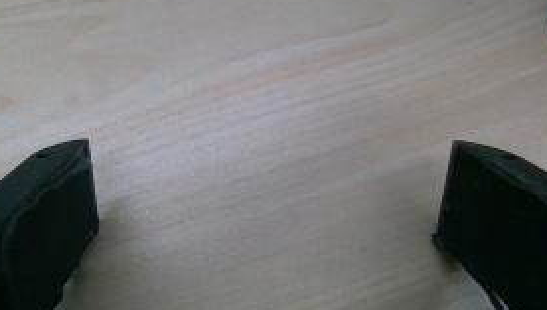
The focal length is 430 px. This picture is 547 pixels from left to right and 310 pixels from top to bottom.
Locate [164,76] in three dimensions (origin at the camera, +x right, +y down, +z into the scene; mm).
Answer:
(-32, -23, 123)

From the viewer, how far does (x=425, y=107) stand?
0.411 feet

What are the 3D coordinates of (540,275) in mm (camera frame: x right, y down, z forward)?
(40, 18, 69)

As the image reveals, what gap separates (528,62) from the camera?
0.445 ft

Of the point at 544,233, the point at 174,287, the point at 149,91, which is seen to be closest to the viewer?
the point at 544,233

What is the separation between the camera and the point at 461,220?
8.7cm

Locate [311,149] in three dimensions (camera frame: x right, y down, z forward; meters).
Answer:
(0.010, -0.002, 0.116)

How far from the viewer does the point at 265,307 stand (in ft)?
0.320

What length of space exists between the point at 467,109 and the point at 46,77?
0.121 m

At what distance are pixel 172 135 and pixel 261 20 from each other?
4.9 cm

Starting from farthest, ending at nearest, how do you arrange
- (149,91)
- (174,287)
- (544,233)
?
(149,91), (174,287), (544,233)

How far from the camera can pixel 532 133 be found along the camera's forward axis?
0.124 metres

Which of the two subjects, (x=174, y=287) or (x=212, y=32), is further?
(x=212, y=32)

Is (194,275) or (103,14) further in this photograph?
(103,14)

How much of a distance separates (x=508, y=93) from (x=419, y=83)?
2.5 cm

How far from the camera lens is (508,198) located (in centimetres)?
7.5

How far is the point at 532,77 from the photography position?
0.133 m

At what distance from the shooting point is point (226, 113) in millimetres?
119

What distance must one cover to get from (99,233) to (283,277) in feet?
0.148

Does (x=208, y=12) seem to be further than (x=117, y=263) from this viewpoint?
Yes

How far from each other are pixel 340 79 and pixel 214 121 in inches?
1.55

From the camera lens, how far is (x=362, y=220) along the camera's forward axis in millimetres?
109

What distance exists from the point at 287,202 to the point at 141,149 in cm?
4.1
